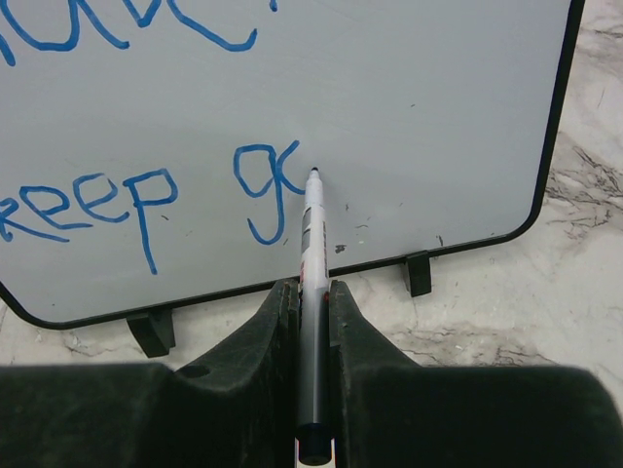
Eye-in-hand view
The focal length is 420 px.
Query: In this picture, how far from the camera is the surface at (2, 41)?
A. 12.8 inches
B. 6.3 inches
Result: B
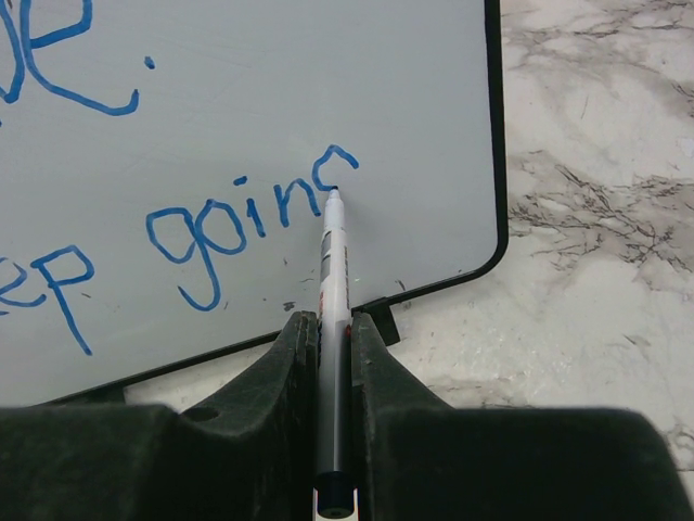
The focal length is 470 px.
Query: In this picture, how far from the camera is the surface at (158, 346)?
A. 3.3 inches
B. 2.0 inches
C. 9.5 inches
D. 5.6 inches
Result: C
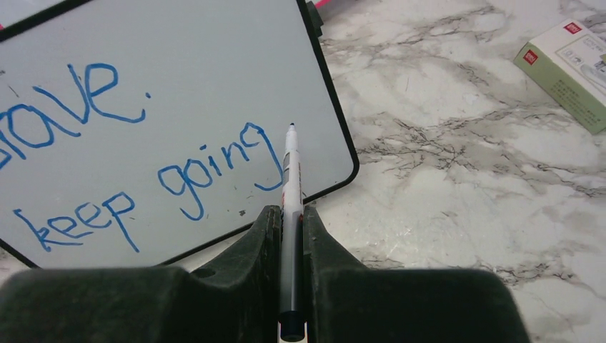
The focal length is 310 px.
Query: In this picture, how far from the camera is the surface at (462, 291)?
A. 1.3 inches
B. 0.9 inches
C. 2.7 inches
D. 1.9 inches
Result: A
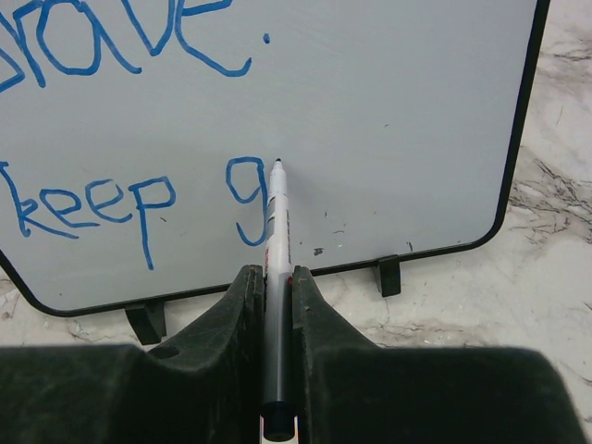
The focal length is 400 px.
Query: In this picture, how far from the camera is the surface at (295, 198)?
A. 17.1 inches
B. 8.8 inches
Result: B
